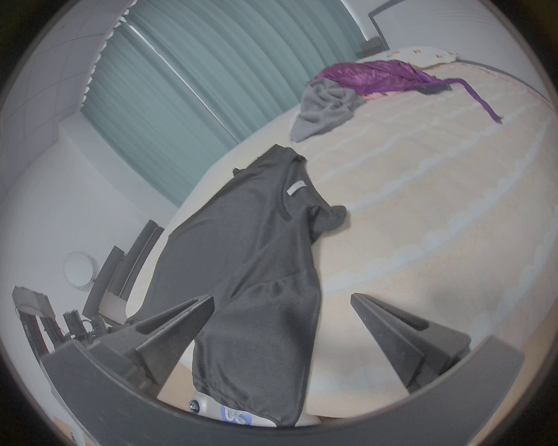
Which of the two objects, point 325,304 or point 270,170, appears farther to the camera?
point 270,170

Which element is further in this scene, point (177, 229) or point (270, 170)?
point (177, 229)

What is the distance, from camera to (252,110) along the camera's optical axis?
1.285 metres

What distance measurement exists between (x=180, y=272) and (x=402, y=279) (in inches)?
15.58

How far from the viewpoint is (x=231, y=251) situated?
0.234 metres

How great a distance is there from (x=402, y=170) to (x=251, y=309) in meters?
0.235

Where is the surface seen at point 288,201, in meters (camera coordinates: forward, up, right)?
(0.229, 0.032, 0.014)

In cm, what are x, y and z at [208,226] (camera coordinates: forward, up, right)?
(36.4, -0.9, -18.0)

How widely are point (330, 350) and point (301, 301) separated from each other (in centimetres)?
4.7

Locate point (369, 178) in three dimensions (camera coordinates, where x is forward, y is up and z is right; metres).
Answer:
(0.167, 0.055, 0.113)

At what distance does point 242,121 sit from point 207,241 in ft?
5.055

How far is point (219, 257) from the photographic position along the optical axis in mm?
245

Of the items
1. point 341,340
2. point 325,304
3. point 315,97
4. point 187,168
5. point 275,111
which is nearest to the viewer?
point 341,340

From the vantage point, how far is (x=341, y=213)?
0.153 metres

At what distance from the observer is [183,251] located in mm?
372

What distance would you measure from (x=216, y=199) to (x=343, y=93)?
47.9 centimetres

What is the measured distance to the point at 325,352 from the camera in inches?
3.51

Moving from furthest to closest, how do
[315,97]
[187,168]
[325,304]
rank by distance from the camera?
[187,168] > [315,97] > [325,304]

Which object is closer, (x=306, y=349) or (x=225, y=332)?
(x=306, y=349)

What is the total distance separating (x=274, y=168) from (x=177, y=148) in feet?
6.508

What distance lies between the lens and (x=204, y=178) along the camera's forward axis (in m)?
1.150

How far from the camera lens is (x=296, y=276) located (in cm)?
14.3

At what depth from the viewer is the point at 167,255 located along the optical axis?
44.3 cm
